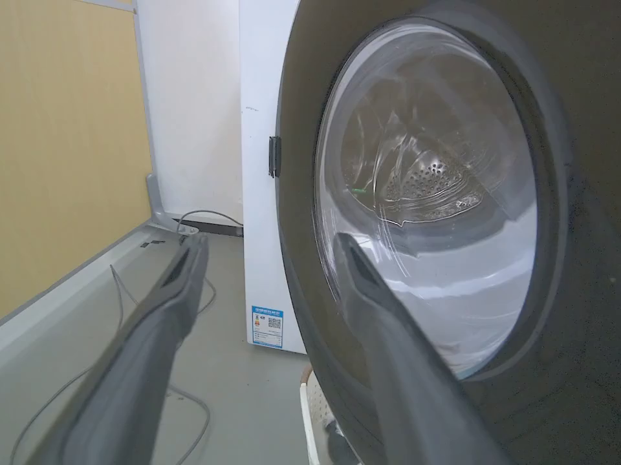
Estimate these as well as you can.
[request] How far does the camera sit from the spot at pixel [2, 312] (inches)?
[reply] 26.1 in
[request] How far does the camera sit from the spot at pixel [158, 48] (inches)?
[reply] 37.1 in
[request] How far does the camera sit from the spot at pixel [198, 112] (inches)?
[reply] 40.3 in
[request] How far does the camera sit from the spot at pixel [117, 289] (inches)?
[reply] 35.7 in
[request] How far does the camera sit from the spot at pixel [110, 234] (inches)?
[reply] 37.9 in
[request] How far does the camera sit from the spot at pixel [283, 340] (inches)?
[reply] 27.5 in
